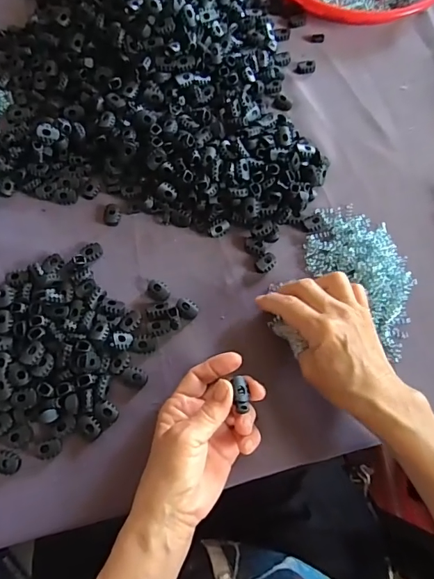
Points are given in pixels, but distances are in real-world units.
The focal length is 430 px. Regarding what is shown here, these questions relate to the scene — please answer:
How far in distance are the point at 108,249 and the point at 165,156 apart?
10.8cm

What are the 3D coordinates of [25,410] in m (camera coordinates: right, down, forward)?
(-0.165, 0.104, 0.374)

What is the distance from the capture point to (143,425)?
0.392m

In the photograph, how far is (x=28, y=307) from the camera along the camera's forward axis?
15.38 inches

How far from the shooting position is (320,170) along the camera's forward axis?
458 mm

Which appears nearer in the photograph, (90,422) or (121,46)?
(90,422)

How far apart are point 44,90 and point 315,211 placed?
0.329 m

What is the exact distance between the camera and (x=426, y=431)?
1.102 ft

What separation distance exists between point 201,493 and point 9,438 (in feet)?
0.554

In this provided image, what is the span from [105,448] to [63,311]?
0.127 m

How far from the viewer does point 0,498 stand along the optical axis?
1.196 feet

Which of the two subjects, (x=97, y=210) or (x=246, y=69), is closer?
(x=97, y=210)

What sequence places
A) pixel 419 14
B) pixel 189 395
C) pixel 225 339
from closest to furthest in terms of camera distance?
pixel 189 395
pixel 225 339
pixel 419 14

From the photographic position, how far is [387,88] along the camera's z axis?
519 millimetres

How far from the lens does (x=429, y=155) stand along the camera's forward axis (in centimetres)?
49.7

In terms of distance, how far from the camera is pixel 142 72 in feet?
1.463

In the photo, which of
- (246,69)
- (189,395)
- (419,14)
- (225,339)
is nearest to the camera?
(189,395)

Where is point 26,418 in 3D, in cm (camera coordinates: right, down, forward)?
(-16.4, 11.0, 37.4)

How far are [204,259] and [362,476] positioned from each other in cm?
34.4

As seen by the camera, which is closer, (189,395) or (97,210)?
(189,395)

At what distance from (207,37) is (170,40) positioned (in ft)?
0.154

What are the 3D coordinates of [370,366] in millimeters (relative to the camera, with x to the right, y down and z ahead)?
(119, 59, 348)

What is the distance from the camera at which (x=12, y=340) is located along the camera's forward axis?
1.250 ft
